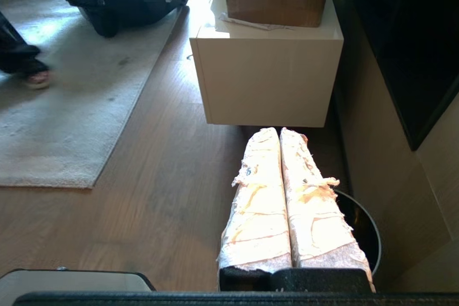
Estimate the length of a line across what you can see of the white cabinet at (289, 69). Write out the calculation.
True size ≈ 39.0 cm
Endpoints: (199, 84), (339, 61)
Apparent size = √((339 − 199)² + (84 − 61)²) = 142 px
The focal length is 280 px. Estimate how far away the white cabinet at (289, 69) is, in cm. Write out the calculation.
Distance = focal length × true size / apparent size = 280 × 39.0 / 142 = 76.9 cm
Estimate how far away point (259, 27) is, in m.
0.704
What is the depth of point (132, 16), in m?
1.469
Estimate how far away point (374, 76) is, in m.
0.681
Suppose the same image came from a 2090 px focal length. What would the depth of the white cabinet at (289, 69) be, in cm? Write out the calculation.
Distance = focal length × true size / apparent size = 2090 × 39.0 / 142 = 574.0 cm
